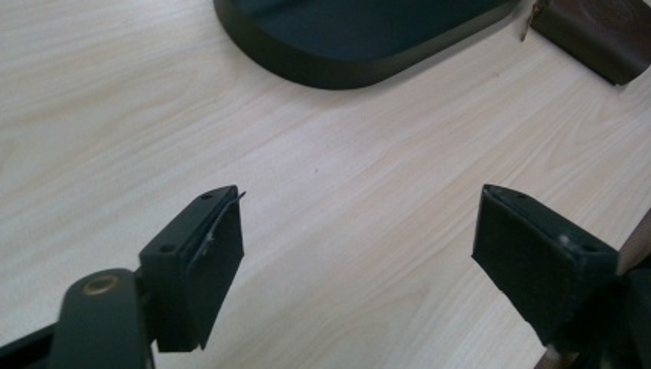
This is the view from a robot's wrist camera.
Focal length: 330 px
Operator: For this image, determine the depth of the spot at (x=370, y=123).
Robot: 0.214 m
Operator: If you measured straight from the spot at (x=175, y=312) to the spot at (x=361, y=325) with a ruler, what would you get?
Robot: 0.123 m
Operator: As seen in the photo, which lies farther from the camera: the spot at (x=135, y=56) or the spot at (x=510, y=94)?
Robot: the spot at (x=510, y=94)
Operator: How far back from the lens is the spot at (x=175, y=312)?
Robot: 0.066 m
